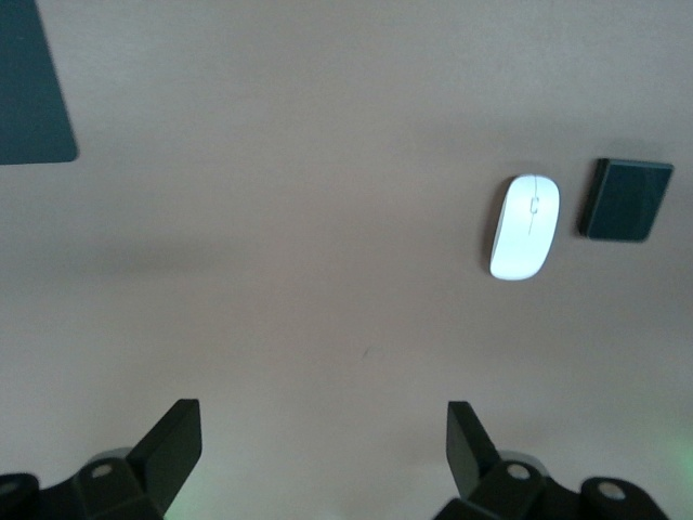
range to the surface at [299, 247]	437 millimetres.
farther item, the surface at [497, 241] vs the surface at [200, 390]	The surface at [200, 390].
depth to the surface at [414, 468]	572 millimetres.
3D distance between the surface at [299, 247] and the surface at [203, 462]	325 millimetres.
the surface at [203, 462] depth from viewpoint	542 millimetres.
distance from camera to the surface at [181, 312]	456 millimetres.
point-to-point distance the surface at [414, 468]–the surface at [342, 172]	414 millimetres.
